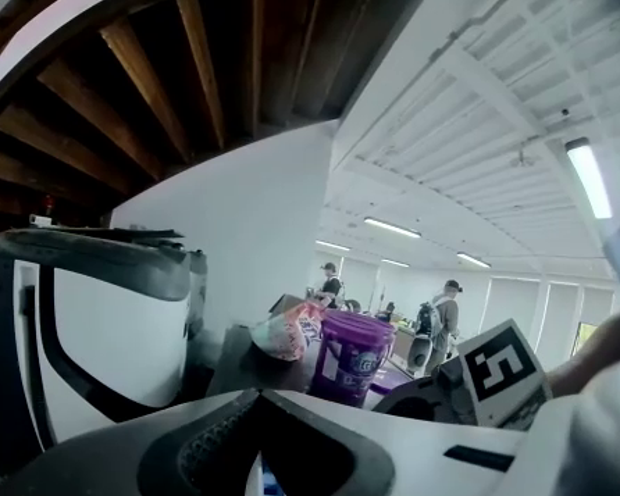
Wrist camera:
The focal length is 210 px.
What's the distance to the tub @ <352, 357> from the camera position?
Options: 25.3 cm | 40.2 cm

40.2 cm

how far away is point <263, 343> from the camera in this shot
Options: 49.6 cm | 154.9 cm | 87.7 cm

49.6 cm

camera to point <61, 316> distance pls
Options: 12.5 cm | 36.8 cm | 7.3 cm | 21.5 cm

21.5 cm

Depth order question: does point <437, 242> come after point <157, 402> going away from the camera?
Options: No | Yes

Yes

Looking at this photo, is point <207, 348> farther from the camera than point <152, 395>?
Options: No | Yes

Yes

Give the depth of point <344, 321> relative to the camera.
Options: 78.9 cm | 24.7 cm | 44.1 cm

44.1 cm

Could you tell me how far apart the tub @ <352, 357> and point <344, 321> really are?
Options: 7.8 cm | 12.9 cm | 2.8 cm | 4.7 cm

7.8 cm

